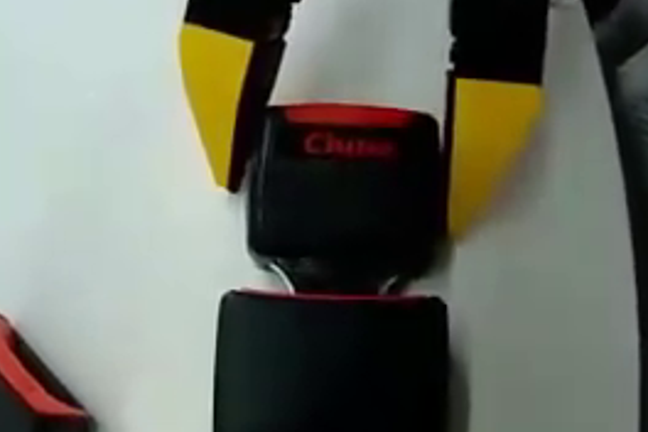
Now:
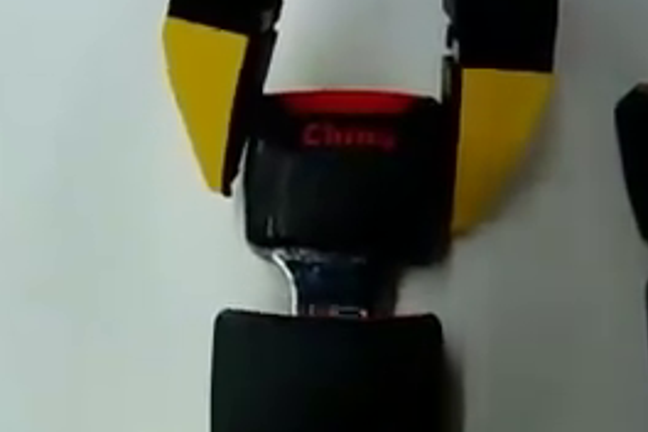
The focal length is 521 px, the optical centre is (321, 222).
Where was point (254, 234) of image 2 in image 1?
moved
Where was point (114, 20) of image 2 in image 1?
out of view
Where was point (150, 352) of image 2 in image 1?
out of view
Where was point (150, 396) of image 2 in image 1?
out of view
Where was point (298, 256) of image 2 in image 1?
moved
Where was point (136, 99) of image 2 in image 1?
out of view
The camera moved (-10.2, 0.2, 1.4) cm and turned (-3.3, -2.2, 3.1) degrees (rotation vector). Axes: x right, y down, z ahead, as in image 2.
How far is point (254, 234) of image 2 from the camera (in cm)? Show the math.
Match in image 1: it moved, so can't triangulate
Depth ≈ 12.5 cm
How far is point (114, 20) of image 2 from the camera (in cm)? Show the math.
Match in image 1: out of view, so can't triangulate
Depth ≈ 17.5 cm
